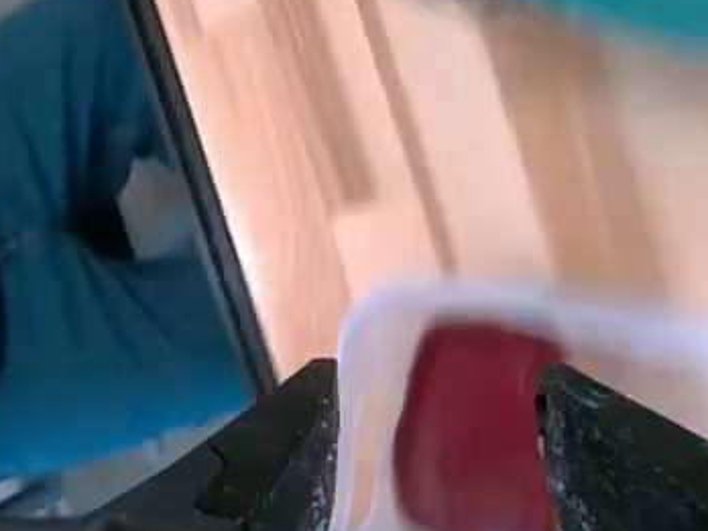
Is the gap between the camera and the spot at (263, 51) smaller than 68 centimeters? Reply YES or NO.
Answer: YES.
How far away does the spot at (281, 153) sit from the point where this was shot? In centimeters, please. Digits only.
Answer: 29.4
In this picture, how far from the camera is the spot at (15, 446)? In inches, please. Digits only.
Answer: 21.2
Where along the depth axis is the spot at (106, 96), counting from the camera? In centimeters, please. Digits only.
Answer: 54.7
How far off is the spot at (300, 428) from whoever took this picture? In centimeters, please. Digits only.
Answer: 8.0
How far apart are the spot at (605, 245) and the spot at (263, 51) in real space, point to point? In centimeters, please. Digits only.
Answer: 16.7
